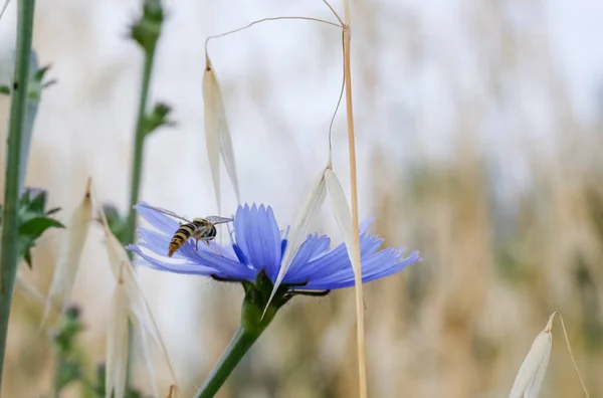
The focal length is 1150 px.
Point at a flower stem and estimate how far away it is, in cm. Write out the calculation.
Position in the image: (138, 162)
Endpoints: (126, 382), (144, 14)
Size in the image = sqrt((144 - 126)^2 + (382 - 14)^2) = 368 px
True size: about 6.4 cm
Depth = focal length * true size / size in the image = 1150 * 6.4 / 368 = 20.0 cm
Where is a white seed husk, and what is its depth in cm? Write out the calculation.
Position in the image: (217, 134)
Endpoints: (207, 57), (219, 212)
Size in the image = sqrt((219 - 207)^2 + (212 - 57)^2) = 155 px
True size: about 2.0 cm
Depth = focal length * true size / size in the image = 1150 * 2.0 / 155 = 14.8 cm
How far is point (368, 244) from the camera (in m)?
0.148
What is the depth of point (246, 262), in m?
0.144
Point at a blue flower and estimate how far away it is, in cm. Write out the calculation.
Position in the image: (264, 252)
Endpoints: (128, 246), (417, 260)
Size in the image = sqrt((417 - 128)^2 + (260 - 246)^2) = 289 px
True size: about 3.6 cm
Depth = focal length * true size / size in the image = 1150 * 3.6 / 289 = 14.3 cm
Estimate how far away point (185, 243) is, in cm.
14.2
